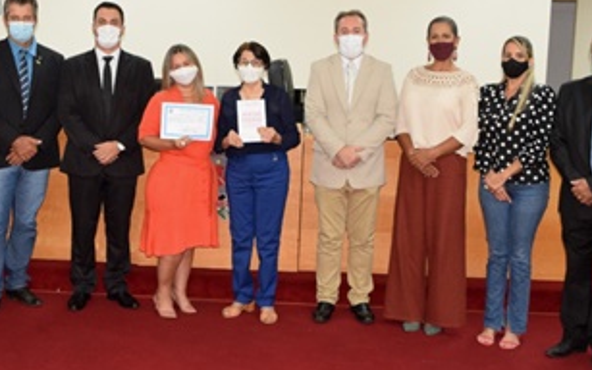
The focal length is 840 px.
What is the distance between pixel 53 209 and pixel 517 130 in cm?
284

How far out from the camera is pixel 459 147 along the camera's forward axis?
448 cm

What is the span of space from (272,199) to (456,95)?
1.13 meters

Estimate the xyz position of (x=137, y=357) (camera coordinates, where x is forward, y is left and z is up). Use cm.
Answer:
(422, 79, -86)

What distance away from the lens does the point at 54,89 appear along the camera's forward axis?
15.4 ft

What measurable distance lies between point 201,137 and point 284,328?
1156 millimetres

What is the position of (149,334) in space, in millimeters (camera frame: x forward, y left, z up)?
(4535, 790, -802)

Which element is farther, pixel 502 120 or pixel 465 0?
pixel 465 0

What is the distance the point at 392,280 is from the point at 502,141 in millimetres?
979

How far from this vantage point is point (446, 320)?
15.4ft

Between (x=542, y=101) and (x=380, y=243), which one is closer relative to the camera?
(x=542, y=101)

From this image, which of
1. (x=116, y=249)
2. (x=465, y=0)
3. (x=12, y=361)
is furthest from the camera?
(x=465, y=0)

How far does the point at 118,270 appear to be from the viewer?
490 cm

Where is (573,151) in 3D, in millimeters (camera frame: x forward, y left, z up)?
(4295, -1368, 171)

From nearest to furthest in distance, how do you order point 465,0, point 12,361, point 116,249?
point 12,361
point 116,249
point 465,0

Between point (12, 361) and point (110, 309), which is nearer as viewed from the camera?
point (12, 361)

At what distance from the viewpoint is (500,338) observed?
4758 millimetres

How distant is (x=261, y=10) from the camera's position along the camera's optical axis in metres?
7.53

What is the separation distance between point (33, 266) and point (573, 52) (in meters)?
6.36

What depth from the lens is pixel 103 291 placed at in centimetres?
517

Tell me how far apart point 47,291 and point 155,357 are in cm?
127

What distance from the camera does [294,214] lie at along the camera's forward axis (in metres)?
5.26

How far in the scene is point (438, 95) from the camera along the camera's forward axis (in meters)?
4.46
